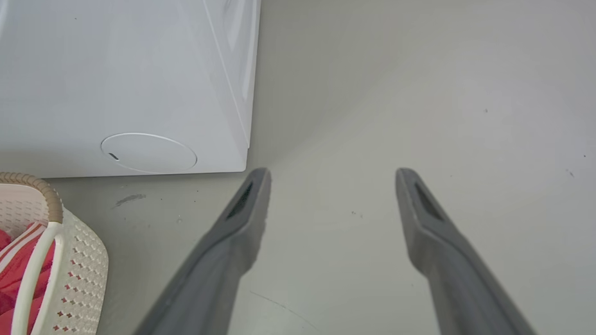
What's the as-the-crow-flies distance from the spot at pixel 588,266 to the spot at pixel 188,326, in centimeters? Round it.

57 cm.

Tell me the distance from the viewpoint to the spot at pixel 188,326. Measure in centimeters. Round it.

6 cm.

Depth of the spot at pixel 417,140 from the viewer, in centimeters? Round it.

54 cm.

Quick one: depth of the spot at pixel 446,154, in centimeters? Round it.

52 cm.

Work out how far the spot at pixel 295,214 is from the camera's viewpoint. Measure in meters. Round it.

0.49 m.

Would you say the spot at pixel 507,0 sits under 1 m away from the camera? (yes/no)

Yes.

